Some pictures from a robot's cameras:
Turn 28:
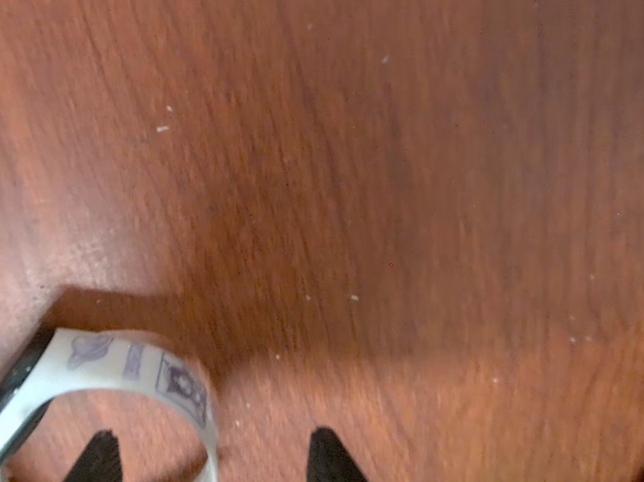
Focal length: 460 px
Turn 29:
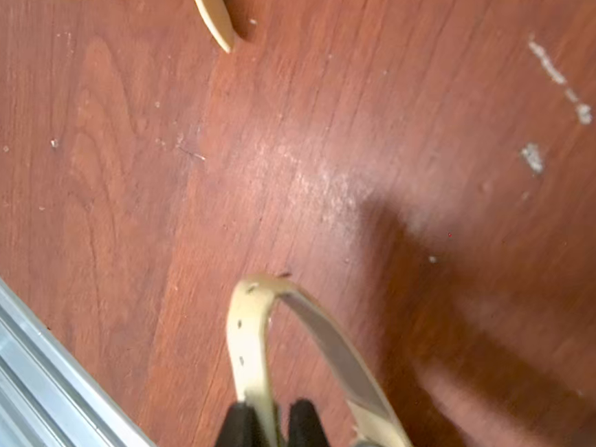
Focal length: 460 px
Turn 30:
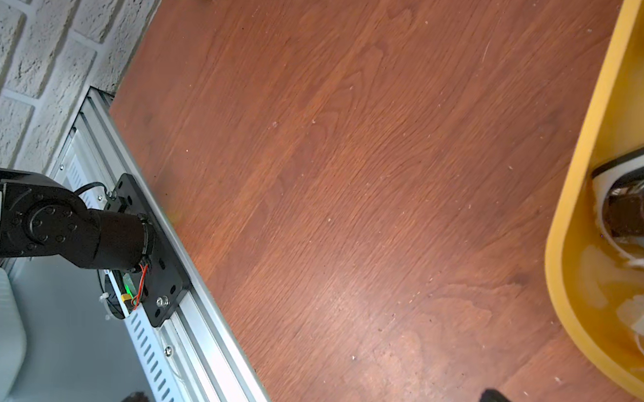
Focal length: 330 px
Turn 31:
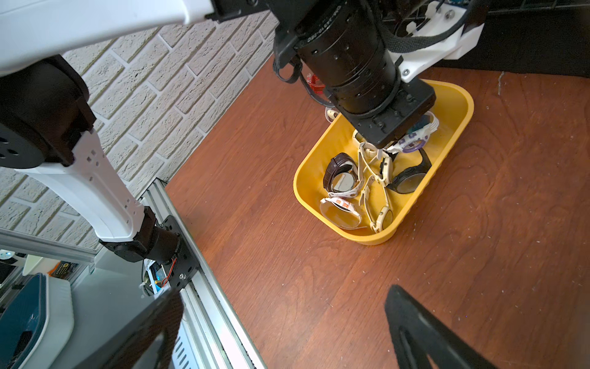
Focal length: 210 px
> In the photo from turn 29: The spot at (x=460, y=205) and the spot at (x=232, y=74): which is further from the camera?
spot at (x=232, y=74)
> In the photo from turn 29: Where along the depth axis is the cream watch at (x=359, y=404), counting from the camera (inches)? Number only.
4.6
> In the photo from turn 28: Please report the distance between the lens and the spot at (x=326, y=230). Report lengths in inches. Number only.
4.2
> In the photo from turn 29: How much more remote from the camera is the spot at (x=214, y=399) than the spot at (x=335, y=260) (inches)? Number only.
1.6
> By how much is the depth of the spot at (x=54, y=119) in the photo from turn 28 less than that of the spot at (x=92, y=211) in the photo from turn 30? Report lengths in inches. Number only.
10.1
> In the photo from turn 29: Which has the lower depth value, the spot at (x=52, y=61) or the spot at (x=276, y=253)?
spot at (x=276, y=253)
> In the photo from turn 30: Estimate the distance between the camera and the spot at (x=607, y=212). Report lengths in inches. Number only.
6.3
